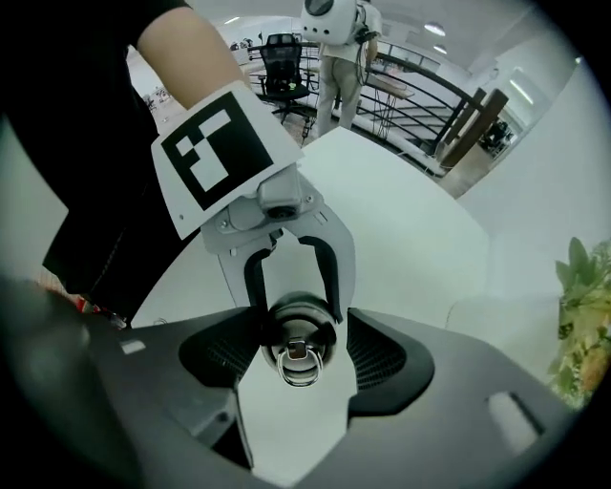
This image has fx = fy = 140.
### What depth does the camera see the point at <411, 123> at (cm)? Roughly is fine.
Relative to the camera, the point at <411, 123> sits at a depth of 154 cm.

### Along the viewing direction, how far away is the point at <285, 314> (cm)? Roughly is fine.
The distance between the lens and the point at <285, 314> is 9 cm.

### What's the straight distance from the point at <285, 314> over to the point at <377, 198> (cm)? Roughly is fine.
Going straight from the point at <285, 314> to the point at <377, 198> covers 28 cm.

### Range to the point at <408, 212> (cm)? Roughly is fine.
Along the camera's viewing axis, the point at <408, 212> is 27 cm out.

